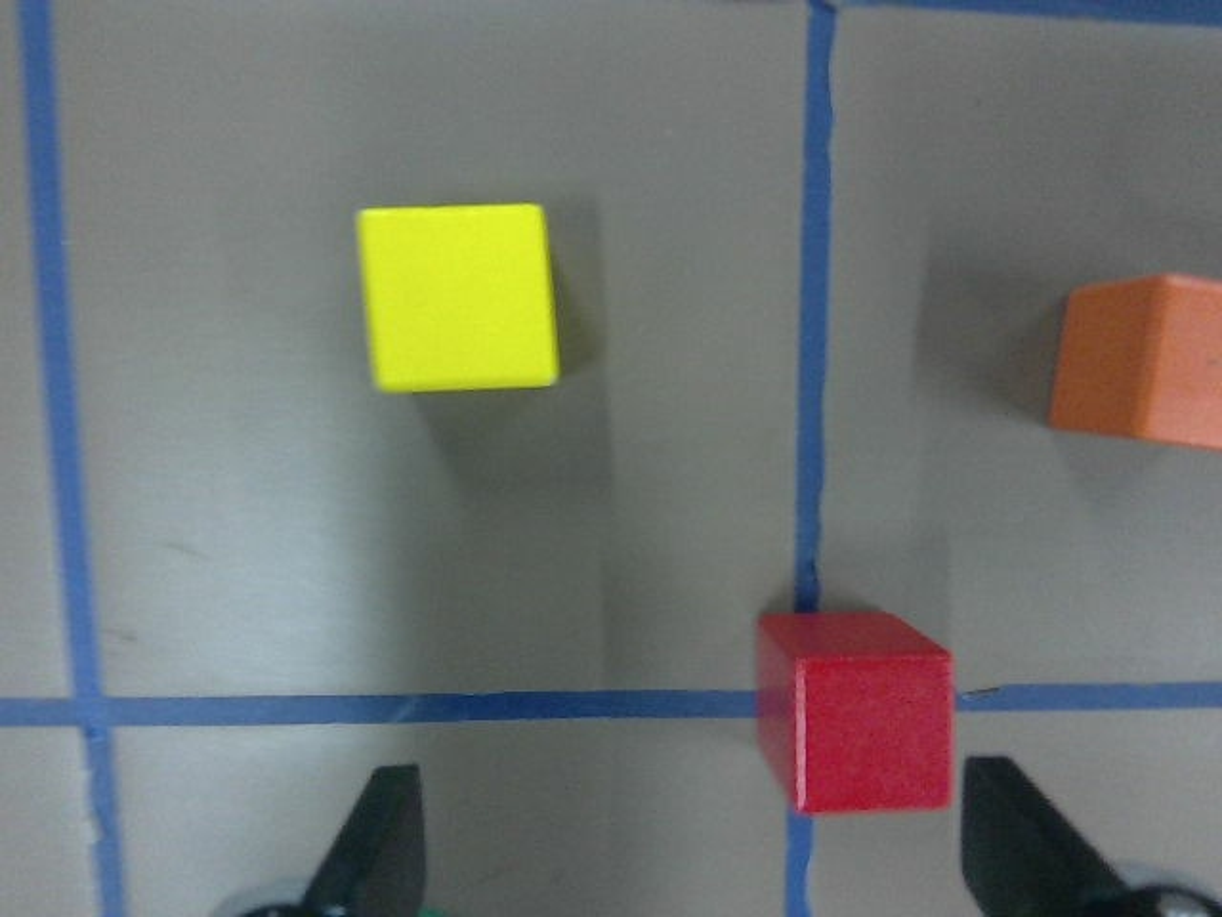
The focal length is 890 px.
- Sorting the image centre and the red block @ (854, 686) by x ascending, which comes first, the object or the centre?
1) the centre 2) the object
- 1
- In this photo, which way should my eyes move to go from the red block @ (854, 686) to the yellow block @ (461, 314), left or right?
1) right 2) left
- 2
